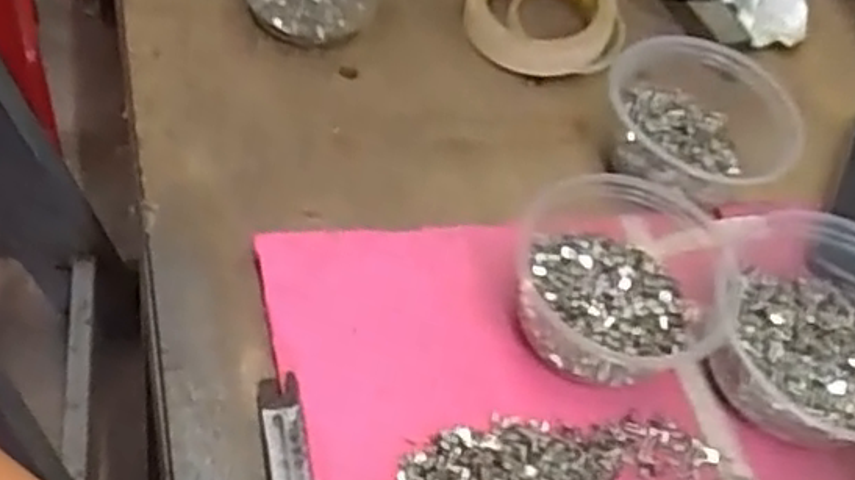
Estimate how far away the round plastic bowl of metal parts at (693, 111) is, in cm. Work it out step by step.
Endpoints: (611, 121), (803, 121)
Actual span ≈ 11.9 cm
Apparent span = 803 - 611 = 192 px
Focal length ≈ 960 px
Depth = focal length × actual span / apparent span = 960 × 11.9 / 192 = 59.5 cm
